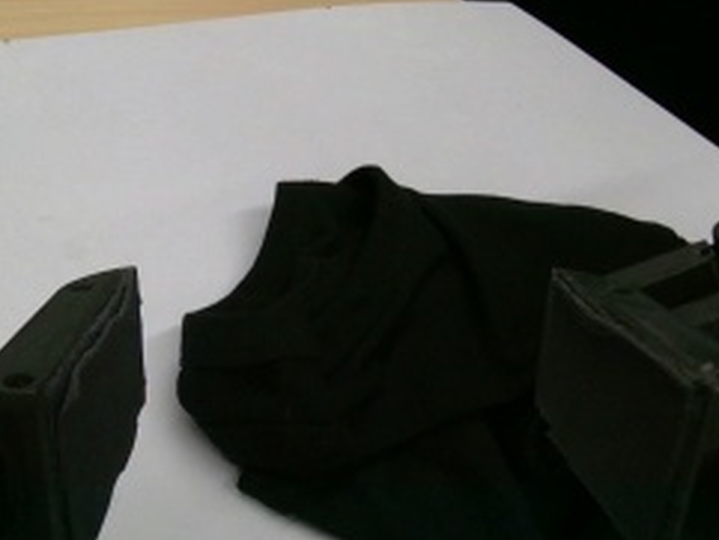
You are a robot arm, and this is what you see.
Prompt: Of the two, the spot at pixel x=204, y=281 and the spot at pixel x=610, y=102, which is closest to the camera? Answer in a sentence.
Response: Measured from the camera, the closer of the spot at pixel x=204, y=281 and the spot at pixel x=610, y=102 is the spot at pixel x=204, y=281.

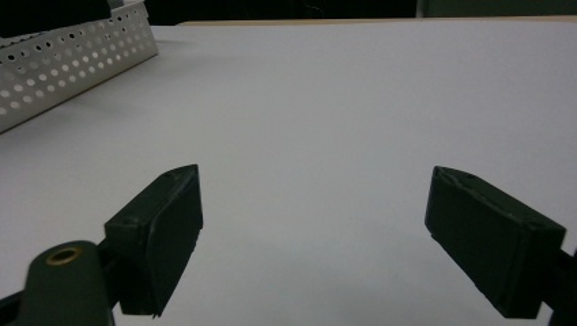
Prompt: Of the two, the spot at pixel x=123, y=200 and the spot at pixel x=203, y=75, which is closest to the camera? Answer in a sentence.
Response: Measured from the camera, the closer of the spot at pixel x=123, y=200 and the spot at pixel x=203, y=75 is the spot at pixel x=123, y=200.

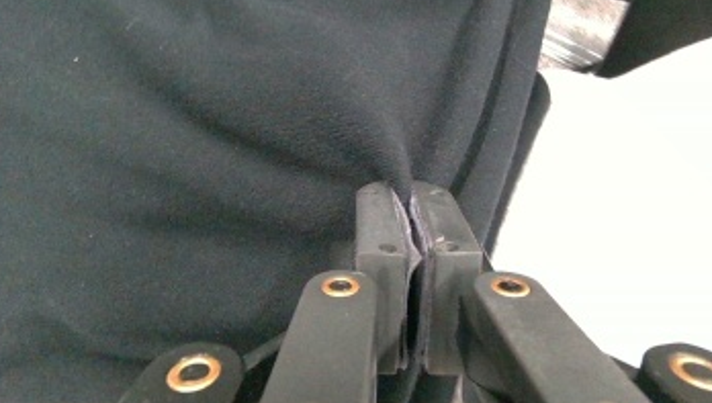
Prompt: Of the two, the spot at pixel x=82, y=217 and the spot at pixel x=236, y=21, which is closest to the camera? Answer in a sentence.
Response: Measured from the camera, the closer of the spot at pixel x=82, y=217 and the spot at pixel x=236, y=21 is the spot at pixel x=82, y=217.

